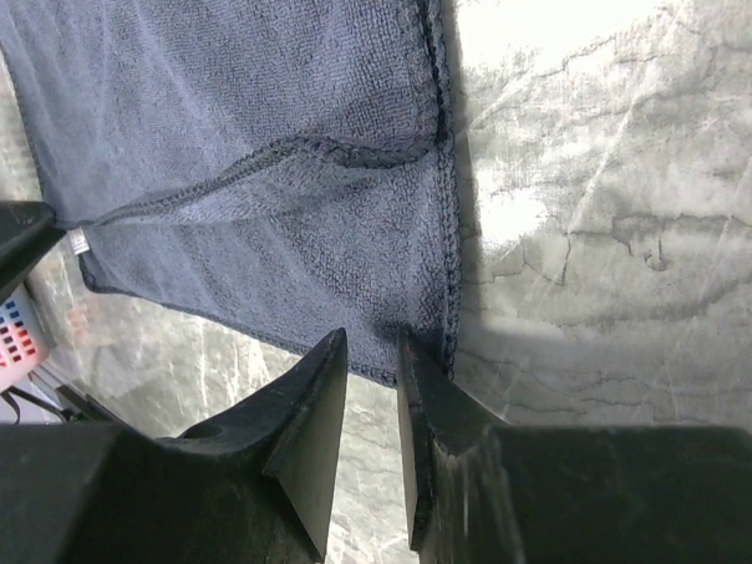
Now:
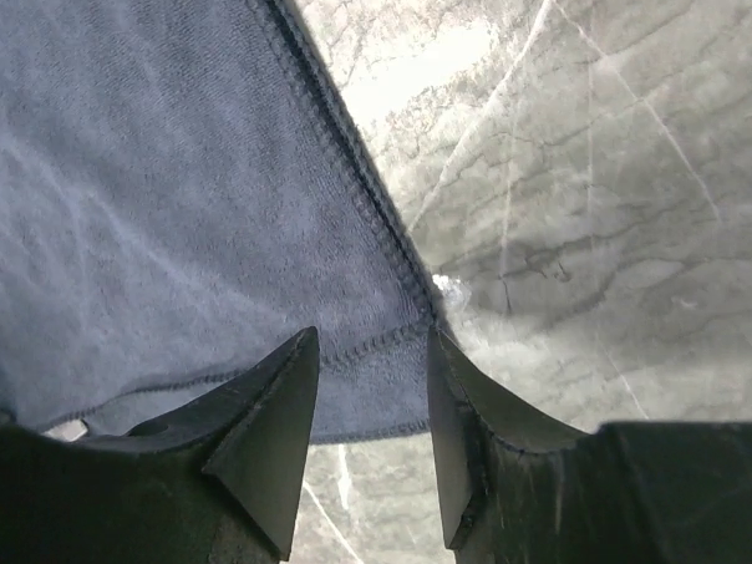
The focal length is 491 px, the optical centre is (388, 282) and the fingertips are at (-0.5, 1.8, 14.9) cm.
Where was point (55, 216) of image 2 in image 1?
out of view
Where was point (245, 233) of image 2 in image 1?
[273, 72]
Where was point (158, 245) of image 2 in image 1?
[176, 59]
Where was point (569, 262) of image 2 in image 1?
[675, 244]
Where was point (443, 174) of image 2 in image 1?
[545, 56]
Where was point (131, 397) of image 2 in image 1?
[130, 226]
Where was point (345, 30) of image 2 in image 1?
out of view
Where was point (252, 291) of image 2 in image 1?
[262, 146]
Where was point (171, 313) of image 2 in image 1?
[177, 149]
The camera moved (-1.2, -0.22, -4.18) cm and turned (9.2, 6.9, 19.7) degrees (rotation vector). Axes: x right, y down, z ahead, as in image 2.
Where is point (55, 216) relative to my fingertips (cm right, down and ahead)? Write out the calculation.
In image 1: out of view, so can't triangulate
Estimated depth: about 23.1 cm
Right of the camera: about -15.9 cm
Down from the camera: about -3.2 cm
From the fingertips = (right, down, depth) - fingertips = (-15.9, -3.2, 23.1) - (-0.5, 1.8, 14.9) = (-15.4, -5.0, 8.2) cm
Is that point where the fingertips would close? no
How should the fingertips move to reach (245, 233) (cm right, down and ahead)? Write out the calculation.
In image 1: (273, 72)
Lens distortion: small
Without the rotation = (273, 72) rotated by (-9.2, -6.9, -19.7) degrees = (165, 211)
Parallax in x = 165 - 245 = -80 px
Pixels from centre = 165 - 388 = -223 px
Depth = (focal length * move right - pixels from centre * move ahead) / parallax = (491 * (-1.2) - (-223) * (-4.18)) / (-80) = (-589.2 - 932.14) / (-80) = -1521.34 / (-80) = 19.0 cm
Right of the camera = (x - centre x) * depth / focal length = (245 - 388) * 19.0 / 491 = -5.5 cm
Down from the camera = (y - centre y) * depth / focal length = (233 - 282) * 19.0 / 491 = -1.9 cm
From the fingertips = (right, down, depth) - fingertips = (-5.5, -1.9, 19.0) - (-0.5, 1.8, 14.9) = (-5.0, -3.7, 4.1) cm
Is that point where the fingertips would close? no
